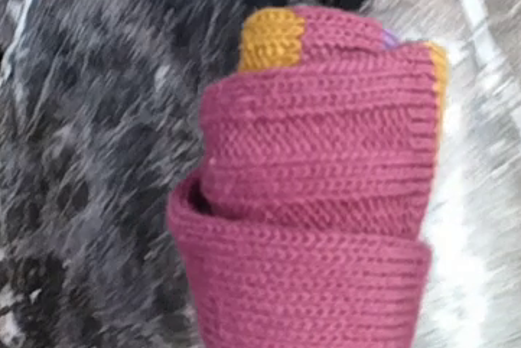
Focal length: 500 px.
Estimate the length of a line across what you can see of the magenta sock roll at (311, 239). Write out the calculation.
Physical size: about 3.9 cm
Opposite edges: (168, 226), (428, 250)
Size in pixels = sqrt((428 - 168)^2 + (250 - 226)^2) = 261 px
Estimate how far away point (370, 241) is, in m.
0.063
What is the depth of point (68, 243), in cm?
19.6
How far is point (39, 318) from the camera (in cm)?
18.5
